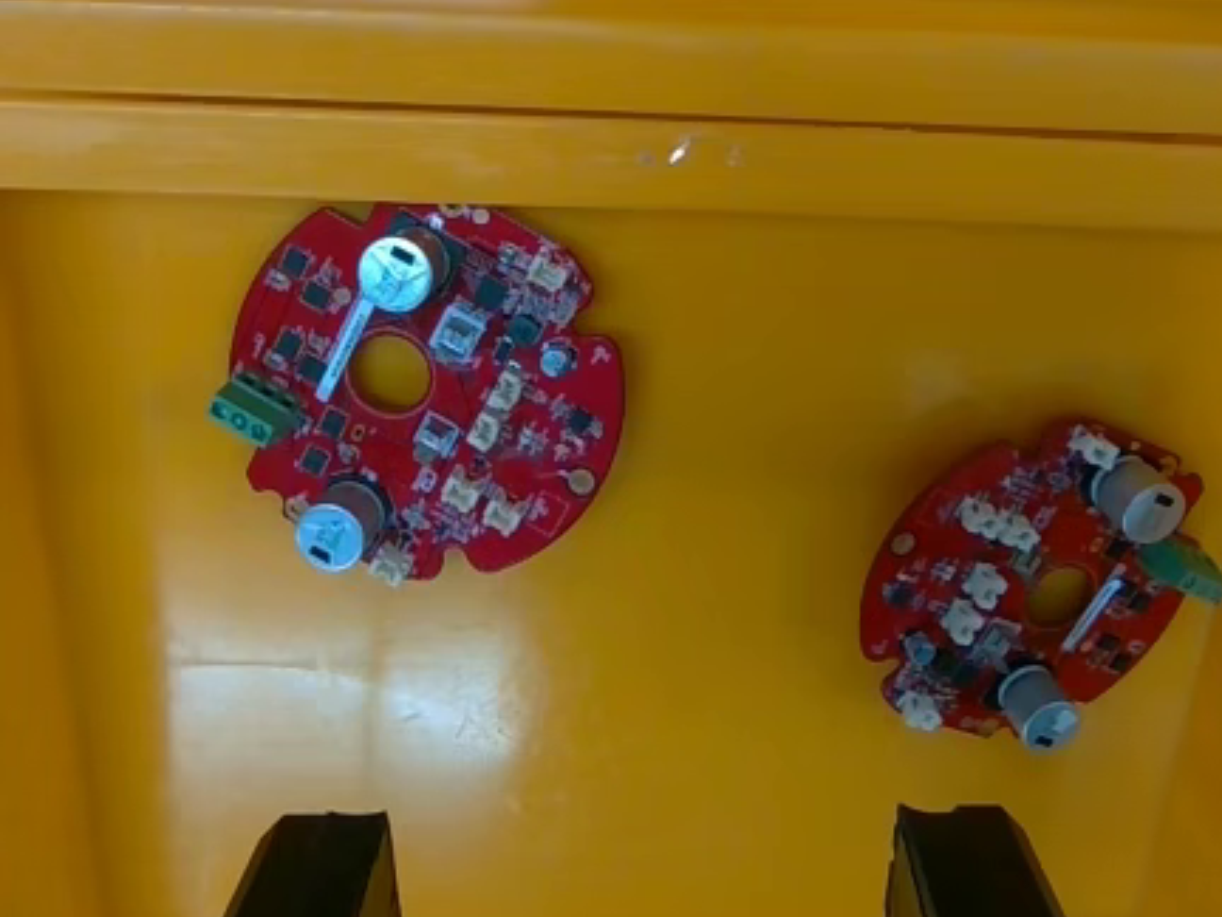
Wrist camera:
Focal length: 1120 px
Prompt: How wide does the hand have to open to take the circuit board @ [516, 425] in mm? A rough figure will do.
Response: 91mm

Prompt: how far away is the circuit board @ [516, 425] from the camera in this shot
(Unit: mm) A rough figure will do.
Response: 253mm

